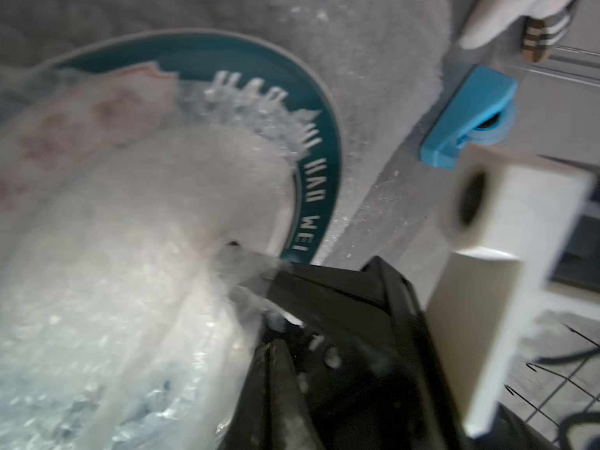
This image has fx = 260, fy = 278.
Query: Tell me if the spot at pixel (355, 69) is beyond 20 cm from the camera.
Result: no
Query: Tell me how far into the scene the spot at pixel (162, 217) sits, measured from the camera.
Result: about 9.5 cm
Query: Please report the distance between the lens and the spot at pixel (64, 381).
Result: about 9.4 cm
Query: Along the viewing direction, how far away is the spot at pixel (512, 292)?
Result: about 8.4 cm
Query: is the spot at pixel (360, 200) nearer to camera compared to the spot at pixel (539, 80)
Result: yes
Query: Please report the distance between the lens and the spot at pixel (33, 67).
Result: about 5.2 cm
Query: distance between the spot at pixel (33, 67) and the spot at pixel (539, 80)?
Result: about 83.6 cm
